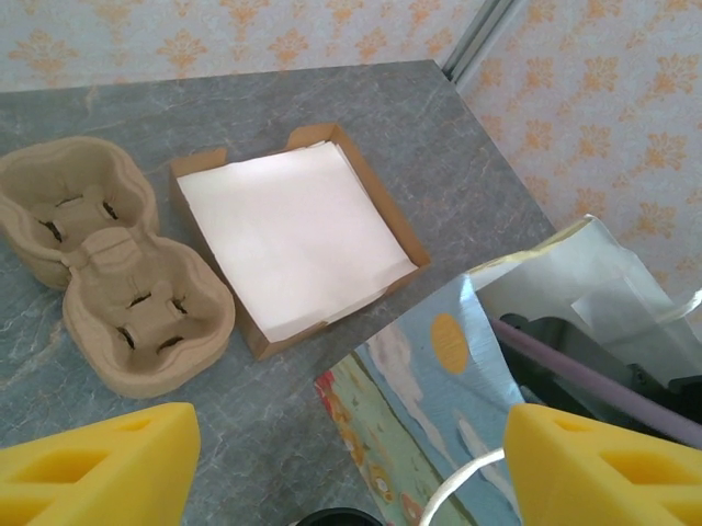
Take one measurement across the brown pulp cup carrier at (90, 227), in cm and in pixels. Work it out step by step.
Real span ~ 21.7 cm
Edges: (35, 146), (192, 376)
Apparent span = sqrt((192 - 35)**2 + (376 - 146)**2) = 278 px
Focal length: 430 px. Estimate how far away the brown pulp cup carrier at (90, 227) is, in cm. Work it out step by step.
Depth = focal length * real span / apparent span = 430 * 21.7 / 278 = 33.6 cm
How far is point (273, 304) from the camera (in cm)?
41.1
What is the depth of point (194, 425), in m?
0.093
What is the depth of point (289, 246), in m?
0.447
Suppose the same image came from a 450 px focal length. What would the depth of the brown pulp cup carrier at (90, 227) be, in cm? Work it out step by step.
Depth = focal length * real span / apparent span = 450 * 21.7 / 278 = 35.1 cm
